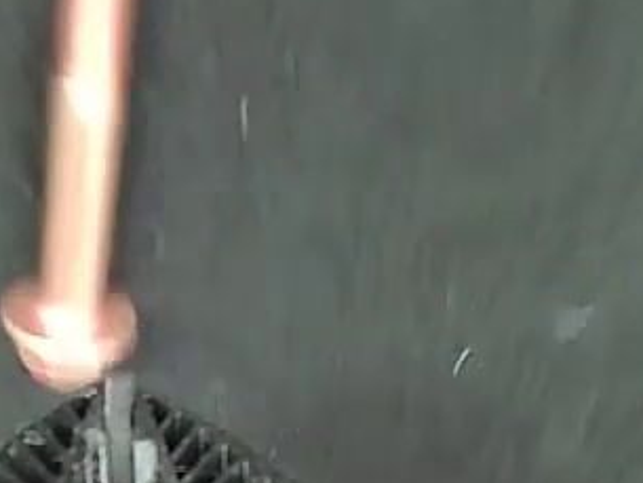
How far away does point (x=302, y=205) sit from the point where this was shot?
Answer: 138mm
Give me the range from the camera to point (x=190, y=313).
Answer: 148mm
How far does point (x=466, y=424) sit from point (x=532, y=186)?
Answer: 45mm
How much more distant from the viewpoint is point (x=416, y=456) than point (x=266, y=199)?
Answer: 28mm
which one closer to camera, point (x=466, y=424) or point (x=528, y=49)?
Answer: Point (x=528, y=49)
